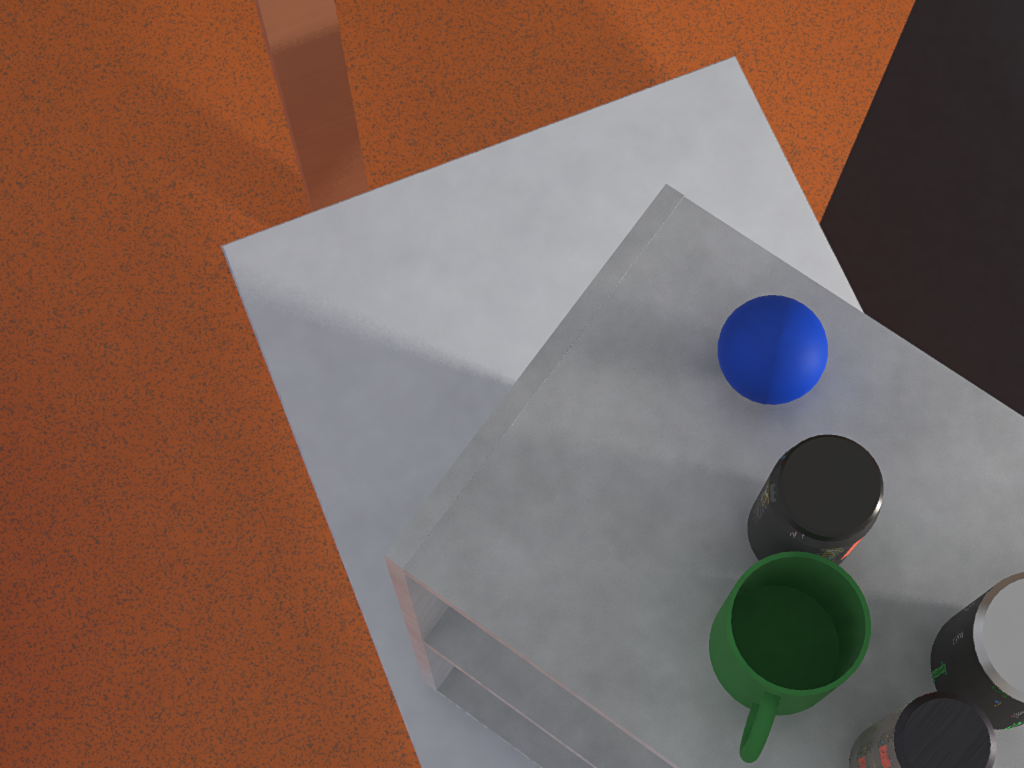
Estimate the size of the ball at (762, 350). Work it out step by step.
True span ≈ 6.6 cm
Edges: (717, 350), (827, 350)
Apparent span = 827 − 717 = 110 px
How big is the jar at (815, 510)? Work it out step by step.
True span ≈ 7.0 cm
Edges: (793, 550), (854, 441)
Apparent span = √((854 − 793)² + (550 − 441)²) = 125 px
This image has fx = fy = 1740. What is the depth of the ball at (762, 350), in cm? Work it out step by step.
Distance from the camera = focal length × true span / apparent span = 1740 × 6.6 / 110 = 104.4 cm
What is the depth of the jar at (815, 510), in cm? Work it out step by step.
Distance from the camera = focal length × true span / apparent span = 1740 × 7.0 / 125 = 97.4 cm
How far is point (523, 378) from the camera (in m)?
1.10
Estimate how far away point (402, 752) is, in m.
2.39
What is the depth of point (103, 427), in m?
2.53
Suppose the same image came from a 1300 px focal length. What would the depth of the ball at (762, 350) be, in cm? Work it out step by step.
Distance from the camera = focal length × true span / apparent span = 1300 × 6.6 / 110 = 78.0 cm
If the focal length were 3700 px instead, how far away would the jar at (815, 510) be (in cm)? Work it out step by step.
Distance from the camera = focal length × true span / apparent span = 3700 × 7.0 / 125 = 207.2 cm
